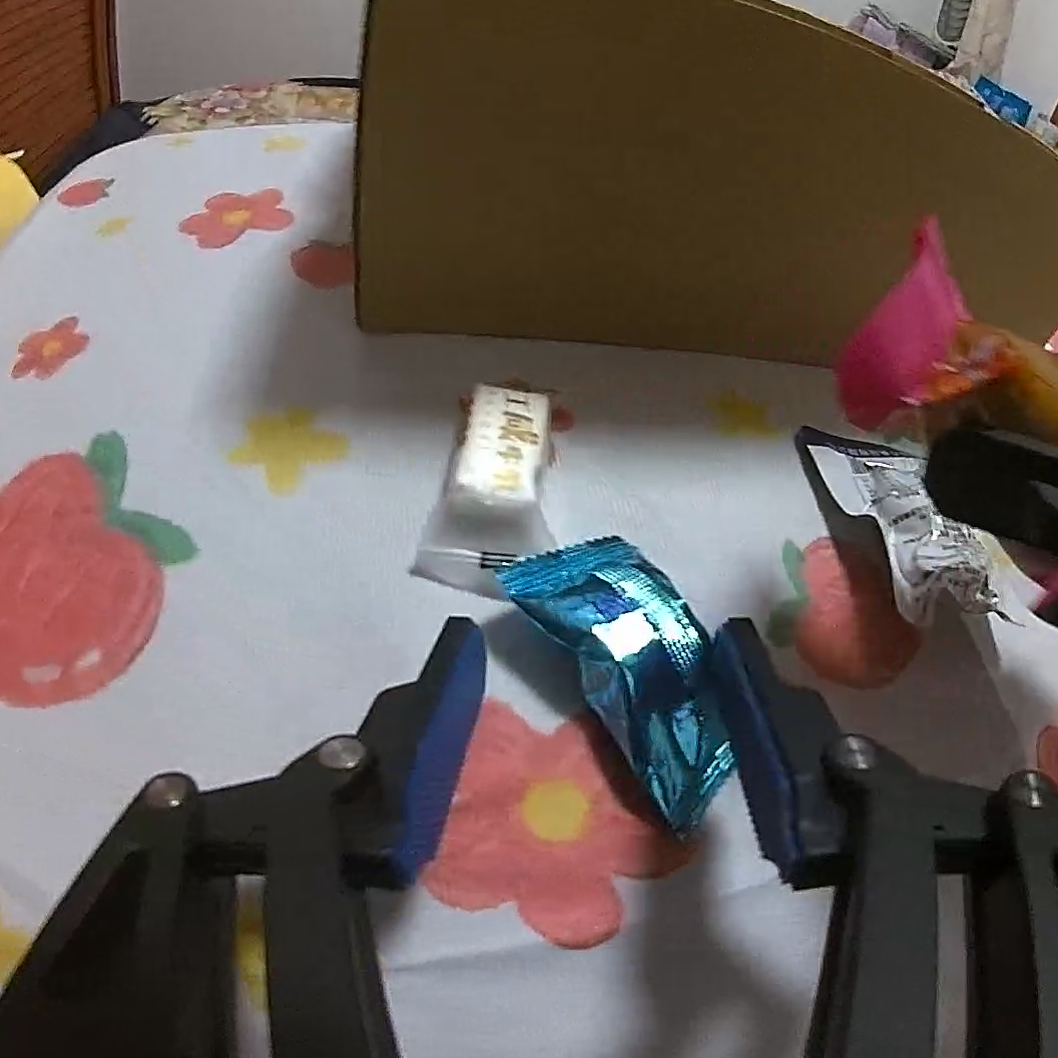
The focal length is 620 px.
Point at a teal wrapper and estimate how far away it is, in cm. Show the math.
Pixel: (600, 600)
Edges: (589, 704), (702, 626)
Apparent size = sqrt((702 - 589)^2 + (704 - 626)^2) = 137 px
Actual size: about 2.8 cm
Distance = focal length * actual size / apparent size = 620 * 2.8 / 137 = 12.7 cm
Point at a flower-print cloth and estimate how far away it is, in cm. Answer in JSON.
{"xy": [127, 564], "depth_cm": 11.6}
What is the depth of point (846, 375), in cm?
9.8
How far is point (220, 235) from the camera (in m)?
0.206
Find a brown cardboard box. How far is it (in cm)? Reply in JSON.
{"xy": [611, 148], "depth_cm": 14.9}
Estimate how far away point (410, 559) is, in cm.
14.0
